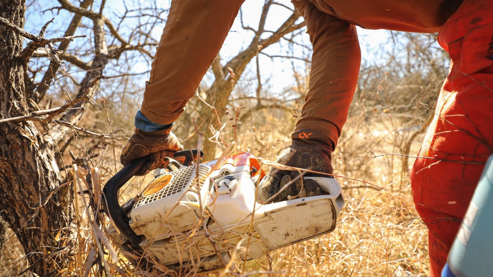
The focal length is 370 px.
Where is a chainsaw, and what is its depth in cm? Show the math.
Pixel: (213, 212)
Opposite edges: (107, 212), (339, 210)
Size in the image = √((339 − 107)² + (212 − 210)²) = 232 px
Physical size ≈ 42.8 cm
Depth = focal length × physical size / size in the image = 370 × 42.8 / 232 = 68.3 cm
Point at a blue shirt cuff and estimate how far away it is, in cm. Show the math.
Pixel: (148, 124)
Opposite edges: (135, 120), (170, 127)
Size in the image = √((170 − 135)² + (127 − 120)²) = 36 px
Physical size ≈ 7.3 cm
Depth = focal length × physical size / size in the image = 370 × 7.3 / 36 = 75.0 cm
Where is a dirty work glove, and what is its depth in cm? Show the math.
Pixel: (302, 158)
Opposite edges: (269, 202), (325, 136)
Size in the image = √((325 − 269)² + (202 − 136)²) = 87 px
Physical size ≈ 16.7 cm
Depth = focal length × physical size / size in the image = 370 × 16.7 / 87 = 71.0 cm
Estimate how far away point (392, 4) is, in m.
0.598
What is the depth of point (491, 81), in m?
0.506
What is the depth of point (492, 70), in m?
0.514
